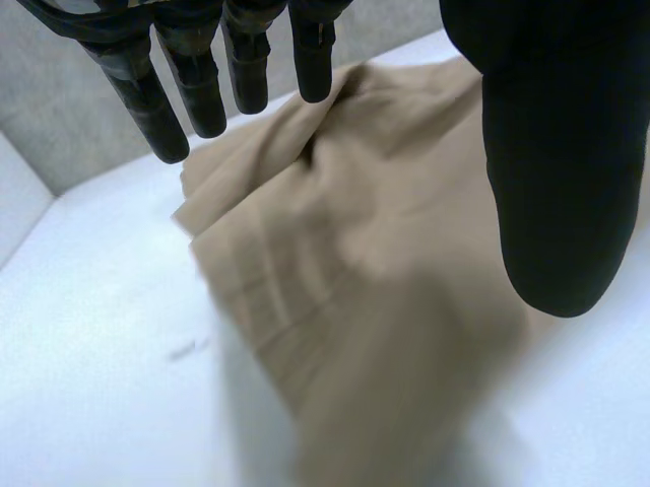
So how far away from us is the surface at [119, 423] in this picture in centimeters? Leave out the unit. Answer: 21.3
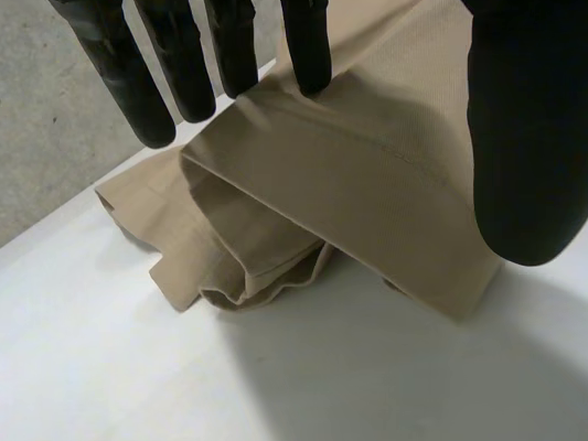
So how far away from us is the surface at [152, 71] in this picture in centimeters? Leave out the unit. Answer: 63.2
